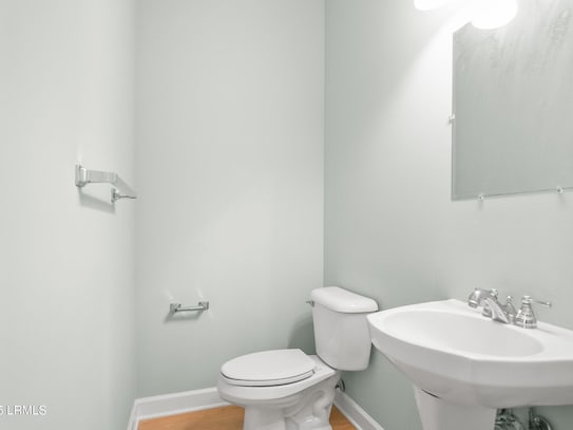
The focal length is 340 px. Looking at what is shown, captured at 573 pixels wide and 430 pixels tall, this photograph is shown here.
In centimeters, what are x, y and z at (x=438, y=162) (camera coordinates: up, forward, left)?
(20, 126, -57)

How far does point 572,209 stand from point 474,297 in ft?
1.11

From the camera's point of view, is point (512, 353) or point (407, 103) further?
point (407, 103)

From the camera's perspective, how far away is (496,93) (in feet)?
3.40

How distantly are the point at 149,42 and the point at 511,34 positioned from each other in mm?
1697

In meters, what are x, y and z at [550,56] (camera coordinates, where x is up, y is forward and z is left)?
(0.42, 0.88, -0.70)

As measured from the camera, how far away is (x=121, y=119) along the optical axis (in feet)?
4.80

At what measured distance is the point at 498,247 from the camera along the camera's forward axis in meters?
1.01

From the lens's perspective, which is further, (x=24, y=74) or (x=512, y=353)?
(x=512, y=353)

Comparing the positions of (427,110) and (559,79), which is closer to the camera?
(559,79)

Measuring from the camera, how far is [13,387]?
0.57m

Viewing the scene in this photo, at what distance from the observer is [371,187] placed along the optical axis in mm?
1669

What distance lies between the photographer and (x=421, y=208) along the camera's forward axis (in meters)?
1.34

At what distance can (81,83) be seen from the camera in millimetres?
910

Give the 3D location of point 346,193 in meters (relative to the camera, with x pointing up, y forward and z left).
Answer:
(0.12, 1.91, -0.34)

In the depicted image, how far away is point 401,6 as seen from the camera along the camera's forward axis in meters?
1.47

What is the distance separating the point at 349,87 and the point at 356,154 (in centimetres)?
39

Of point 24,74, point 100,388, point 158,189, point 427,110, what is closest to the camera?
point 24,74

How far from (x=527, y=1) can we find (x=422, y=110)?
46 cm

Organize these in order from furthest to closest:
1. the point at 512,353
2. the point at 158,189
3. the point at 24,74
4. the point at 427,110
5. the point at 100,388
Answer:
the point at 158,189 > the point at 427,110 > the point at 100,388 > the point at 512,353 > the point at 24,74

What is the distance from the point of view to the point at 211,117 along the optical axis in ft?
6.51

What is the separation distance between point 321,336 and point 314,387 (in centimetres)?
23

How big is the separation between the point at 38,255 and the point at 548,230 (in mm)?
1158
